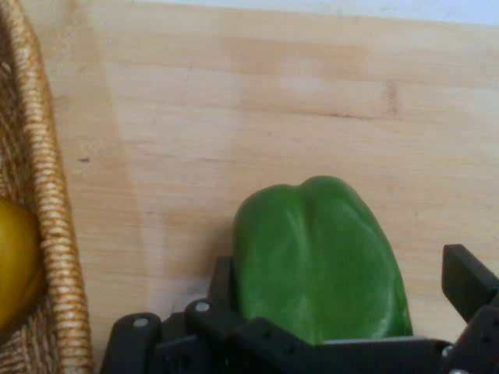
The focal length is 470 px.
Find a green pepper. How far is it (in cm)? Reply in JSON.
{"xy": [320, 257], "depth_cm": 17.1}
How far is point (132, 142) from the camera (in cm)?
25.1
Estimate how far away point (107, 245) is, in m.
0.230
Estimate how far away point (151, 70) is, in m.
0.269
